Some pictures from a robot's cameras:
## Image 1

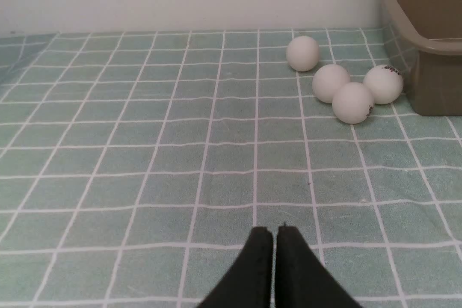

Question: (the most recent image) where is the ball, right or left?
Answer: right

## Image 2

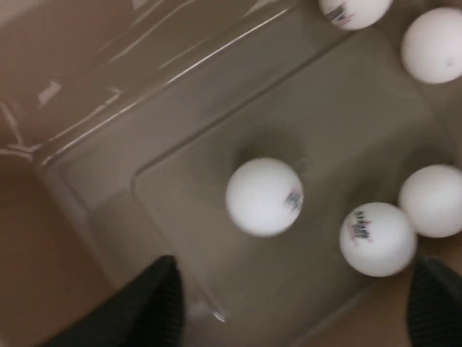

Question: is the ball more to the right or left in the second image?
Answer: right

